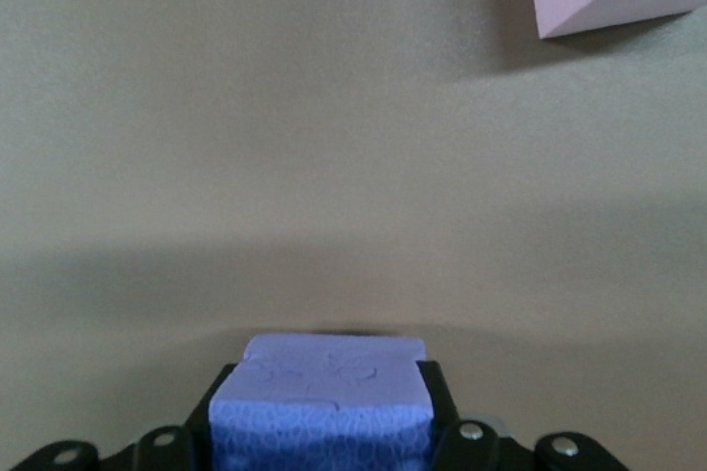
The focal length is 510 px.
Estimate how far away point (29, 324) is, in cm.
21.4
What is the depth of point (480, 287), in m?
0.202
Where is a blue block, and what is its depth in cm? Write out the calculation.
Pixel: (320, 422)
Opposite edges: (210, 422), (431, 422)
Size in pixels = 431 - 210 = 221 px
Actual size ≈ 5.3 cm
Distance from the camera = focal length * actual size / size in pixels = 510 * 5.3 / 221 = 12.2 cm
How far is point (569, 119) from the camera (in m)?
0.192
